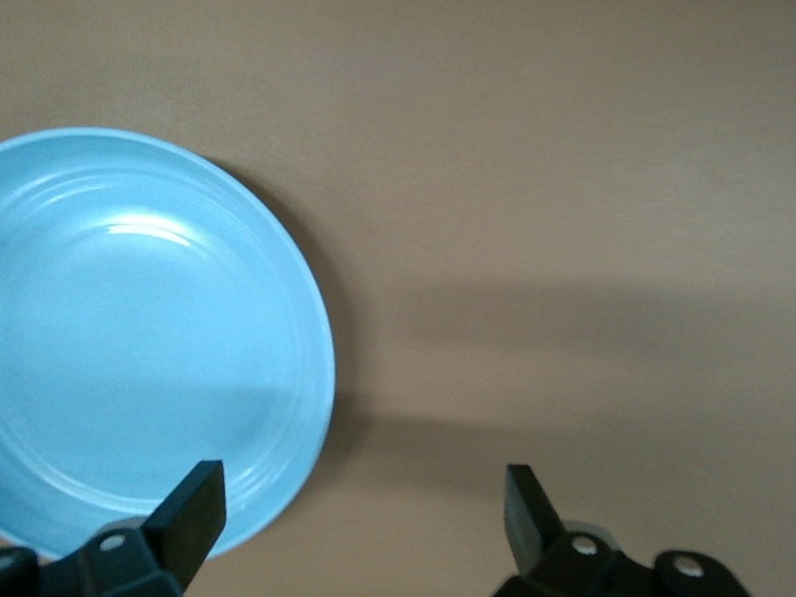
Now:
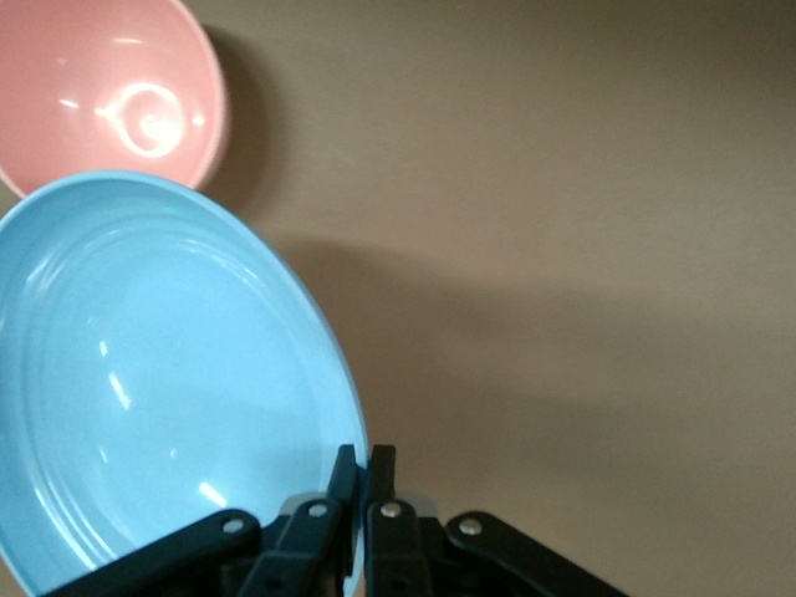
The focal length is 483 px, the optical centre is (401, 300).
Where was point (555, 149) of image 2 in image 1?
[315, 24]
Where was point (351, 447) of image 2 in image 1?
on the gripper
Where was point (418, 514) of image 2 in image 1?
on the gripper
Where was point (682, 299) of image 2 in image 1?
[527, 230]
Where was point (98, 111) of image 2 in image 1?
out of view
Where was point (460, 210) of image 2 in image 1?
[191, 124]
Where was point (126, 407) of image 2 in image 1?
out of view
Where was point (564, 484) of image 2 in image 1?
[393, 506]
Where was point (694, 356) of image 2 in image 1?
[555, 312]
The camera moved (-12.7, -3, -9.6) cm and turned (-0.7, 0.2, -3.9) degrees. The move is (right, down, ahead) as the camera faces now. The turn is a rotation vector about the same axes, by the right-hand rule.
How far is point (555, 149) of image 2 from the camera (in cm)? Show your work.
Same point in image 1: (315, 24)
Lens distortion: small
Without the rotation = (315, 24) rotated by (0.7, -0.2, 3.9) degrees = (332, 11)
Disparity in x = 332 - 555 = -223 px
Pixels from centre = 332 - 401 = -69 px
Depth = (focal length * move right - pixels from centre * move ahead) / disparity = (483 * (-12.7) - (-69) * (-9.6)) / (-223) = (-6134.1 - 662.4) / (-223) = -6796.5 / (-223) = 30.5 cm
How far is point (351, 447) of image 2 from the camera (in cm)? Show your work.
Same point in image 1: it moves with the camera, so can't triangulate
Estimated depth: about 15.3 cm
